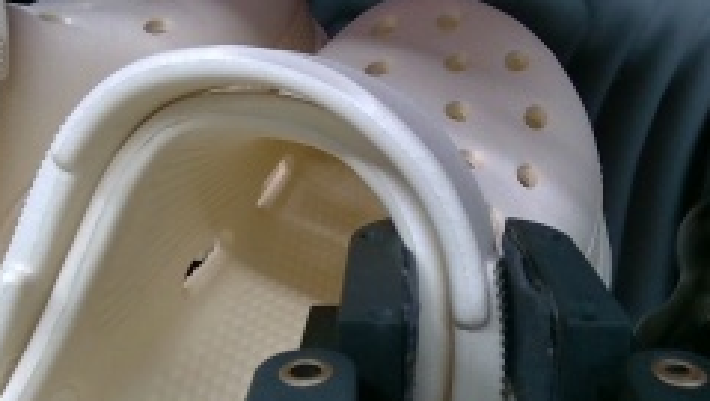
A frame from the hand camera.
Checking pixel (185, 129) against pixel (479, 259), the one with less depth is pixel (479, 259).
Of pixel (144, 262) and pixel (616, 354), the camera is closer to pixel (616, 354).
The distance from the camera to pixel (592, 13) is 25.6 centimeters.
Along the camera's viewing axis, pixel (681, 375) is 6.8 centimeters out.
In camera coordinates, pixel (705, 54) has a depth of 23.6 centimeters.
